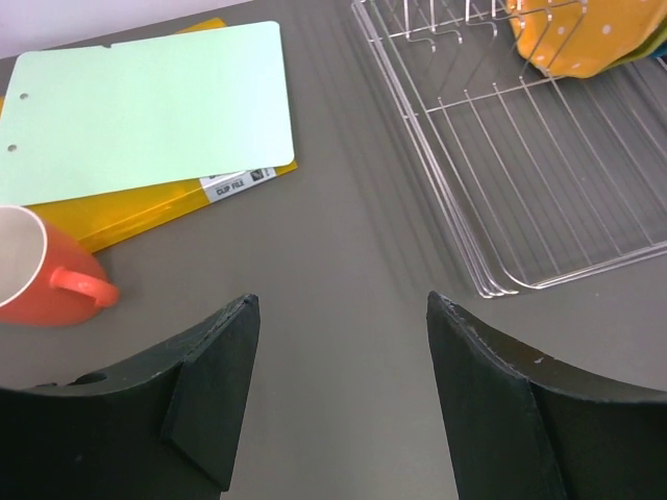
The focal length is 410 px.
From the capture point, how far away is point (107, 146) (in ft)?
1.369

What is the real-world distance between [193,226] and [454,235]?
253 millimetres

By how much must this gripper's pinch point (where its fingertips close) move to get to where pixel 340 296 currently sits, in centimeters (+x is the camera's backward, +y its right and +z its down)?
(-21.9, 0.0, 2.2)

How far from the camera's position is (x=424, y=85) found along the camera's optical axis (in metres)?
0.444

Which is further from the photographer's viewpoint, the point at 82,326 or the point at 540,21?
the point at 540,21

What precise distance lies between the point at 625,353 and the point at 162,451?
38.8 centimetres

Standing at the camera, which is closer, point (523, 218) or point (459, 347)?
point (459, 347)

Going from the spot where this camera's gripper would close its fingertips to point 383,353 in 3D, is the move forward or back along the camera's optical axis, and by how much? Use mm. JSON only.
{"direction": "forward", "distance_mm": 200}

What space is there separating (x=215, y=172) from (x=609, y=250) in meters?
0.379

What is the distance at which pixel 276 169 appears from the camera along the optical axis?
405 millimetres

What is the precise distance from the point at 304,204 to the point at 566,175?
26.0 cm

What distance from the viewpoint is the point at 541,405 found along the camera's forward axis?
0.062 metres

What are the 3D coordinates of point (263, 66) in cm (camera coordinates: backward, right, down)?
(-45.5, -8.5, -20.7)

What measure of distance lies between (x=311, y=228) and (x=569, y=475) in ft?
1.123

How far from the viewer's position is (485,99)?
43.4 centimetres

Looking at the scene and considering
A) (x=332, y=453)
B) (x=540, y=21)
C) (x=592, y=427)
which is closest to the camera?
(x=592, y=427)

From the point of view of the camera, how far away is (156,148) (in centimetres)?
41.3

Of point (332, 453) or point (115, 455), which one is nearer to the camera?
point (115, 455)

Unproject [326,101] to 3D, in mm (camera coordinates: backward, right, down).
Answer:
(-445, -13, -163)

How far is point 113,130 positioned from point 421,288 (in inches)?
14.04

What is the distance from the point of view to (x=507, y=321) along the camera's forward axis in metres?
0.354

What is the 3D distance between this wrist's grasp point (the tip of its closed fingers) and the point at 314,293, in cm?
22.3

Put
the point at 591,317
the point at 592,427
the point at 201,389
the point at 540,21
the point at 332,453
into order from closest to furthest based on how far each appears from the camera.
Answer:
the point at 592,427, the point at 201,389, the point at 332,453, the point at 591,317, the point at 540,21

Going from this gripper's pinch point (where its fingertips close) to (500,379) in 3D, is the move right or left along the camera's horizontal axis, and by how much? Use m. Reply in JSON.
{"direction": "right", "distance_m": 0.030}

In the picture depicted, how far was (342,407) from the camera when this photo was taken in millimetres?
335

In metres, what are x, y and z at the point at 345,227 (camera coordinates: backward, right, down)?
(-0.391, 0.006, -0.022)

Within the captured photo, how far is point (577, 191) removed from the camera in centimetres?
39.3
